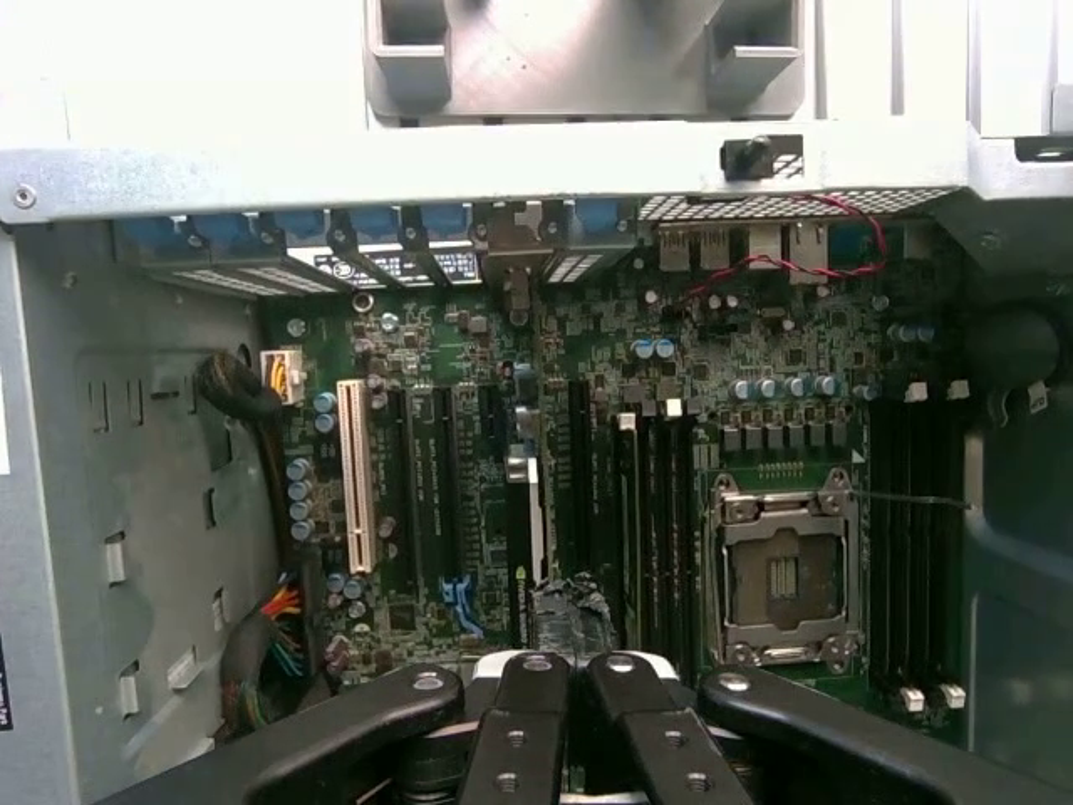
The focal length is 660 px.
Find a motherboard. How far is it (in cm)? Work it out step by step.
Pixel: (621, 460)
Edges: (287, 456), (872, 465)
Size in the image = sqrt((872 - 287)**2 + (465 - 456)**2) = 585 px
True size ~ 27.4 cm
Distance = focal length * true size / size in the image = 660 * 27.4 / 585 = 30.9 cm
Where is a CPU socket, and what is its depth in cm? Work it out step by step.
Pixel: (788, 569)
Edges: (785, 493), (789, 662)
Size in the image = sqrt((789 - 785)**2 + (662 - 493)**2) = 169 px
True size ~ 8.2 cm
Distance = focal length * true size / size in the image = 660 * 8.2 / 169 = 32.0 cm
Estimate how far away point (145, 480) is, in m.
0.20
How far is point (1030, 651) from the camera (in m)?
0.28
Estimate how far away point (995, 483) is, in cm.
30.2
